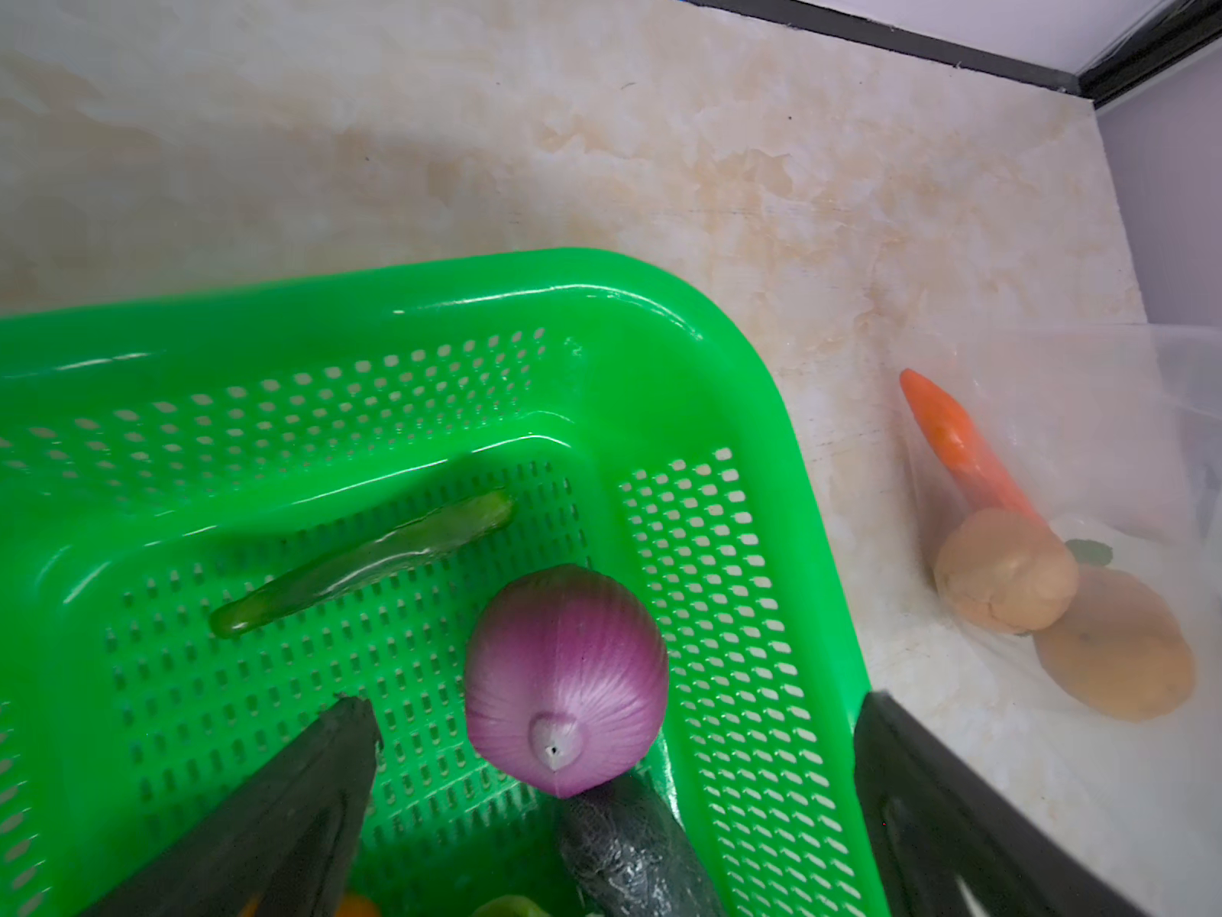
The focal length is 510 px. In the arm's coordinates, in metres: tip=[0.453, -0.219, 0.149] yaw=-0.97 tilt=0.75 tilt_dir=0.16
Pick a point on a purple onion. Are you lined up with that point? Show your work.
Purple onion: at (567, 651)
Going straight down, the gripper lands at: (514, 654)
Gap right in the image ≈ 0.015 m
Gap up in the image ≈ 0.001 m
Image right, in the arm's axes = (cos(yaw), sin(yaw)) = (cos(-0.97), sin(-0.97)) = (0.565, -0.825)
Image up, in the arm's axes = (-sin(yaw), cos(yaw)) = (0.825, 0.565)
Move = gap right * image right + gap up * image up = 0.015 * (0.565, -0.825) + 0.001 * (0.825, 0.565) = (0.009, -0.012) m
Target = tip + move = (0.453, -0.219) + (0.009, -0.012) = (0.462, -0.231) m
Length of the move = sqrt(0.009^2 + (-0.012)^2) = 0.015 m
Lined up (within 0.02 m)? 0.015 < 0.02, so yes
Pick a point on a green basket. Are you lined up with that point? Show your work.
Green basket: at (119, 460)
Going straight down, the gripper lands at: (514, 654)
Gap right in the image ≈ -0.105 m
Gap up in the image ≈ 0.052 m
Image right, in the arm's axes = (cos(yaw), sin(yaw)) = (cos(-0.97), sin(-0.97)) = (0.565, -0.825)
Image up, in the arm's axes = (-sin(yaw), cos(yaw)) = (0.825, 0.565)
Move = gap right * image right + gap up * image up = -0.105 * (0.565, -0.825) + 0.052 * (0.825, 0.565) = (-0.016, 0.116) m
Target = tip + move = (0.453, -0.219) + (-0.016, 0.116) = (0.437, -0.103) m
Length of the move = sqrt((-0.016)^2 + 0.116^2) = 0.117 m
Lined up (within 0.02 m)? 0.117 >= 0.02, so no
